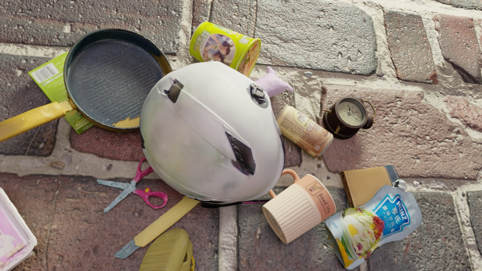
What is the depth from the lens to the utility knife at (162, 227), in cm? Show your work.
Edges: (120, 258), (193, 199)
Actual size across the view ≈ 16.6 cm
Size in the image = √((193 - 120)² + (258 - 199)²) = 94 px
Focal length ≈ 350 px
Depth = focal length × actual size / size in the image = 350 × 16.6 / 94 = 61.8 cm
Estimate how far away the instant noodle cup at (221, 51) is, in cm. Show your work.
Edges: (191, 37), (257, 59)
Actual size across the view ≈ 14.4 cm
Size in the image = √((257 - 191)² + (59 - 37)²) = 70 px
Depth = focal length × actual size / size in the image = 350 × 14.4 / 70 = 72.0 cm
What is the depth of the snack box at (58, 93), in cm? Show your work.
Edges: (47, 61), (84, 131)
Actual size across the view ≈ 15.3 cm
Size in the image = √((84 - 47)² + (131 - 61)²) = 79 px
Depth = focal length × actual size / size in the image = 350 × 15.3 / 79 = 67.8 cm
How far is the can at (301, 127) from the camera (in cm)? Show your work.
Edges: (279, 113), (327, 147)
Actual size across the view ≈ 12.1 cm
Size in the image = √((327 - 279)² + (147 - 113)²) = 59 px
Depth = focal length × actual size / size in the image = 350 × 12.1 / 59 = 71.8 cm
